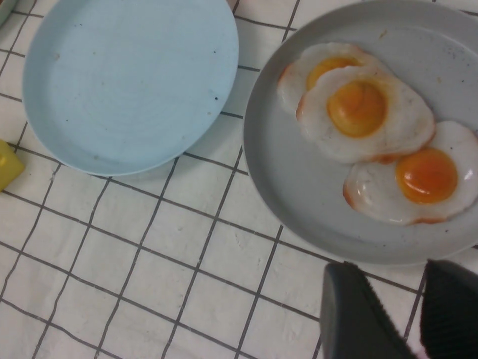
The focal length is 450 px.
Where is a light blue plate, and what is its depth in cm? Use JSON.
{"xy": [133, 59], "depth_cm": 38.5}
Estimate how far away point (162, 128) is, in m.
0.36
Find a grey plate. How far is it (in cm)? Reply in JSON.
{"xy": [442, 53], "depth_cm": 31.9}
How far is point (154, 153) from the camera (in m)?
0.36
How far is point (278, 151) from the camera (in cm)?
33.3
